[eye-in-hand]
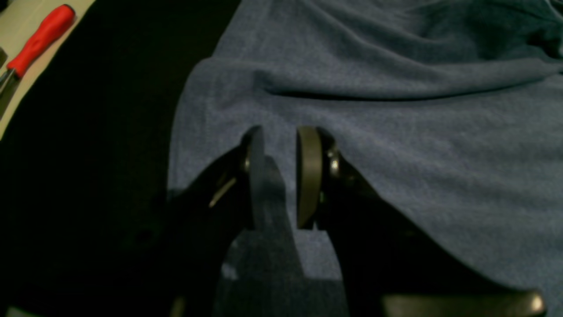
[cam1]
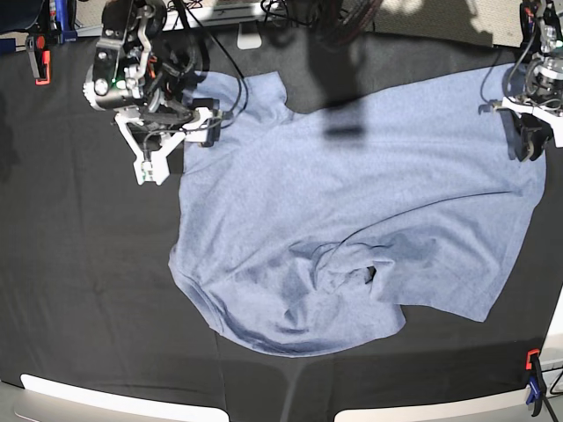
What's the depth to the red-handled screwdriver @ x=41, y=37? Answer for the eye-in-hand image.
about 20.9 cm
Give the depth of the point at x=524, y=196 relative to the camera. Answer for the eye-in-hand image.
about 17.2 cm
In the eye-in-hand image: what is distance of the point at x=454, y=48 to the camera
about 21.6 cm
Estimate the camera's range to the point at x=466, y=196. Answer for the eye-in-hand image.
about 17.1 cm
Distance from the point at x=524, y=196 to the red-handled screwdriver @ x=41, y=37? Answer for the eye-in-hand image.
about 41.8 cm
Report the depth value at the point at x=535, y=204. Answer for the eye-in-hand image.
about 17.0 cm
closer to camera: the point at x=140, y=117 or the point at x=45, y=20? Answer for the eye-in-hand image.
the point at x=140, y=117
